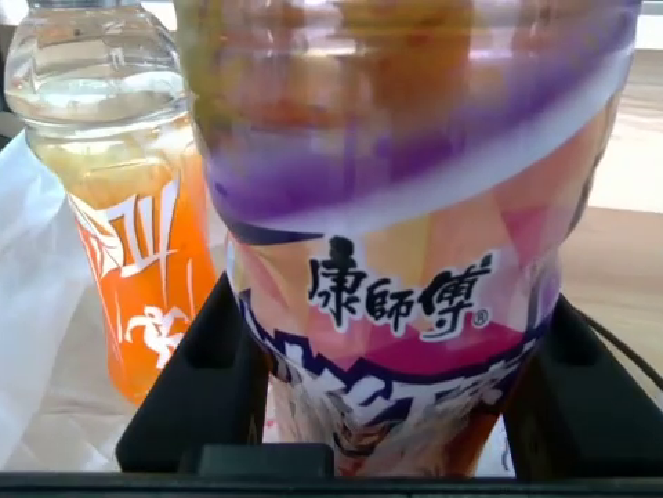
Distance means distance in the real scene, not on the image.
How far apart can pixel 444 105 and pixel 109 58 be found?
13.8cm

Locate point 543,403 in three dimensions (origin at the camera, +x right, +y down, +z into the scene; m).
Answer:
(0.036, 0.027, 0.077)

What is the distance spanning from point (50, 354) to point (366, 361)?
0.756 ft

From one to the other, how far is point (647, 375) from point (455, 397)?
9.82 inches

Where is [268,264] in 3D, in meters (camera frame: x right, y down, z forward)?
(-0.009, 0.002, 0.068)

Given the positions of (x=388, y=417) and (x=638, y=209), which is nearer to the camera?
(x=388, y=417)

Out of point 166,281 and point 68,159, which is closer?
point 68,159

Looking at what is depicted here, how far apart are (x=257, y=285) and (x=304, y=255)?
1.3cm

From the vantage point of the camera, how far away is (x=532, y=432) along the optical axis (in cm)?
8.1

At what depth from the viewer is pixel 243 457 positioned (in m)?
0.06

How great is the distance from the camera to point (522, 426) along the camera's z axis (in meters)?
0.09

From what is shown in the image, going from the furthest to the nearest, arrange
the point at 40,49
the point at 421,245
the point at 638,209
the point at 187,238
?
the point at 638,209, the point at 187,238, the point at 40,49, the point at 421,245

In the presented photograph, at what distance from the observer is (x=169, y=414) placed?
0.238 ft

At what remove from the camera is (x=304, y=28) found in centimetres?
5.0

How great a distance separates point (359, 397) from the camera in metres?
0.07

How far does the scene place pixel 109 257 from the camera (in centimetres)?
18.7

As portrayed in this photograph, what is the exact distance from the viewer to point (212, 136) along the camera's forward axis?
64 millimetres

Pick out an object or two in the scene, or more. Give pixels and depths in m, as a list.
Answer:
- tea bottle (415,234): 0.059 m
